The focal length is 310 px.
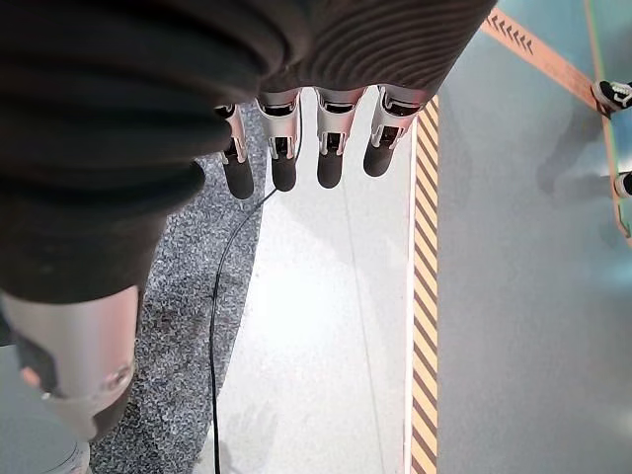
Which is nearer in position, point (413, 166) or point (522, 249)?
point (413, 166)

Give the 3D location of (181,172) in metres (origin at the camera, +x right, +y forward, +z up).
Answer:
(-0.024, 0.062, 0.016)

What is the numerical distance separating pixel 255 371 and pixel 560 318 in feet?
3.60

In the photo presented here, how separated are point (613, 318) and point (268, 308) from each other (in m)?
1.44

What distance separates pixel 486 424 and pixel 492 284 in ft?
1.30

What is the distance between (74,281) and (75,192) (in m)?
0.02

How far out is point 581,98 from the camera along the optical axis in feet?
4.79

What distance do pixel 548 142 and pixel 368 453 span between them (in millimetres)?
1346

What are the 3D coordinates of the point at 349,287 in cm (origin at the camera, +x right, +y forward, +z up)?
(11.0, 73.6, -7.9)

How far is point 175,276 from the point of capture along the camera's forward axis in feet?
1.77

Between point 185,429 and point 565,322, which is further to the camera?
point 565,322

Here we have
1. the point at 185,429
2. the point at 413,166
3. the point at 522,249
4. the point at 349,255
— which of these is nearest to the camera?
the point at 185,429

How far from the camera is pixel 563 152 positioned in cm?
129.9

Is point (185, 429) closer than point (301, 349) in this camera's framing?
Yes

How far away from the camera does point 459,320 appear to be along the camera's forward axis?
89.6cm

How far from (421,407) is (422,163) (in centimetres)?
68.2

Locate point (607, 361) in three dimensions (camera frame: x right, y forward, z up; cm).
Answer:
(113.9, 117.0, -40.1)

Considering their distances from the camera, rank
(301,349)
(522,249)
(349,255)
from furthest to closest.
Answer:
1. (522,249)
2. (349,255)
3. (301,349)

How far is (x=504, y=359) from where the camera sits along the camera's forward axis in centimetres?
94.3

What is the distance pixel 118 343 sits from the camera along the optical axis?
6.9 cm

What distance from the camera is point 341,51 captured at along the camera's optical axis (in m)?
0.08

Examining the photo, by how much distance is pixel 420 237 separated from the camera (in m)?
0.89

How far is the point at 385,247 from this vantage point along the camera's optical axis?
82.1cm
